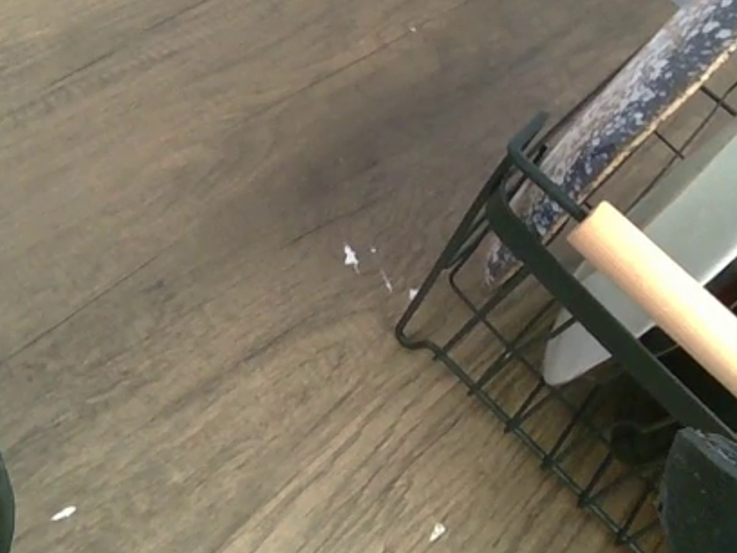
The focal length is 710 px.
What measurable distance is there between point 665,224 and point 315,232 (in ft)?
0.65

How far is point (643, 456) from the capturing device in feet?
1.31

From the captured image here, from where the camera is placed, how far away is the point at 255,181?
437mm

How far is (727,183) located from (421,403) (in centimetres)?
19.2

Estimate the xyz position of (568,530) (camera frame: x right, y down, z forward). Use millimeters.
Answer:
(108, 137, 399)

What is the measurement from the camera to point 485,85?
0.55 metres

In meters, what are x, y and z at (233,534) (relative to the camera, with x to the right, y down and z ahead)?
(-0.064, 0.121, 0.340)

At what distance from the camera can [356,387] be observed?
396mm

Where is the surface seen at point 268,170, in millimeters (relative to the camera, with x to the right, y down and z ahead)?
(-64, -67, 444)

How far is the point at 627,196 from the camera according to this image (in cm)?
54.1

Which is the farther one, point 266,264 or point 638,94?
point 266,264

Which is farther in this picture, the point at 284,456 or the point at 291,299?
the point at 291,299

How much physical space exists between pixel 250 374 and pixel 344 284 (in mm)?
81

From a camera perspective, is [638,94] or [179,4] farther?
[179,4]

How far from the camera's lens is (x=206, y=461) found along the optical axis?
0.35 meters

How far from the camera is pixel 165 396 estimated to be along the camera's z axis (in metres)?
0.36

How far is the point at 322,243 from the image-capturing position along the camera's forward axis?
1.419 ft

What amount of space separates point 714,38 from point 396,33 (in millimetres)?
345

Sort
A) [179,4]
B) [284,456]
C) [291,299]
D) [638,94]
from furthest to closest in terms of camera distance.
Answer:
[179,4]
[291,299]
[284,456]
[638,94]

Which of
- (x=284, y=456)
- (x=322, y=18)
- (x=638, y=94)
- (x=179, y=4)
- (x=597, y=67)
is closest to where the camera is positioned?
(x=638, y=94)

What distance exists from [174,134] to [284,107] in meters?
0.08

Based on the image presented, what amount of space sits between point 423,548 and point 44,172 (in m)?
0.29

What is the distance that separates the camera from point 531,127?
0.865 ft
